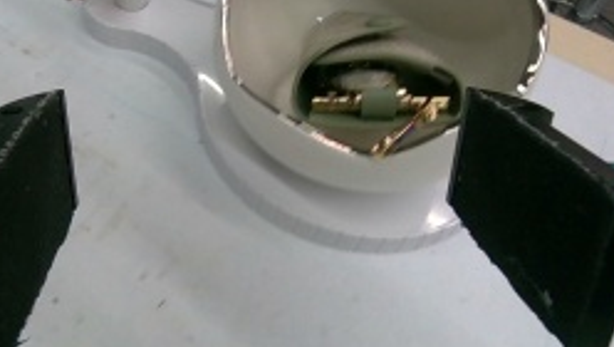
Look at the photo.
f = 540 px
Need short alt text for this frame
Gripper over white housing with gold-coloured parts inside
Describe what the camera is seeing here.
Two black gripper fingers are on either side of a white, cup-like housing with a shiny rim and gold-coloured metal parts inside, on a pale work surface.
What's the camera's distance to the spot at (578, 6)? A rough figure will do.
114 cm, roughly.
Can you tell how much farther the camera is from the spot @ (278, 30) than from the spot at (370, 73)? A rough figure will do.
Roughly 6 cm farther from the camera.
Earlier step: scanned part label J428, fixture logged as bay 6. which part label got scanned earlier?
The scanned part label was J428.
What's the z-distance of the white base plate @ (337, 221) from the camera? A rough figure will do.
25 cm from the camera.
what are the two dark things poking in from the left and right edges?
gripper fingers
Guess how far the spot at (134, 105) is from the lens. A rough figure will do.
28 cm.
